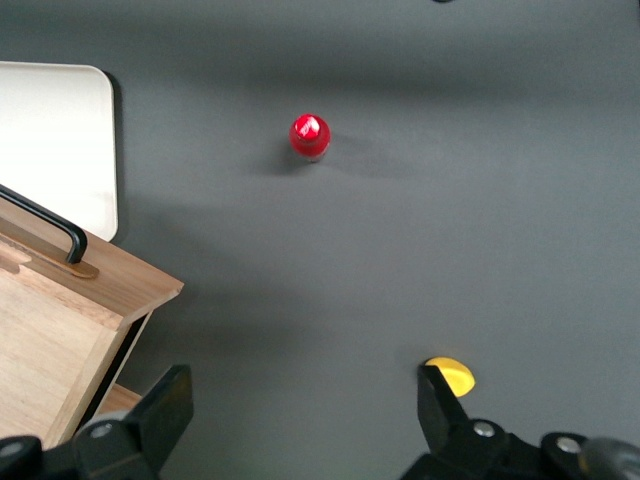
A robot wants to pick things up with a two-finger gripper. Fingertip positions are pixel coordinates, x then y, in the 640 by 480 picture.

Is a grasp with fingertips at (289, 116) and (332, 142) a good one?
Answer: Yes

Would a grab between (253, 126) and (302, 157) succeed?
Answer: No

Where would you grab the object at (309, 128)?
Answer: [[284, 116], [332, 149]]

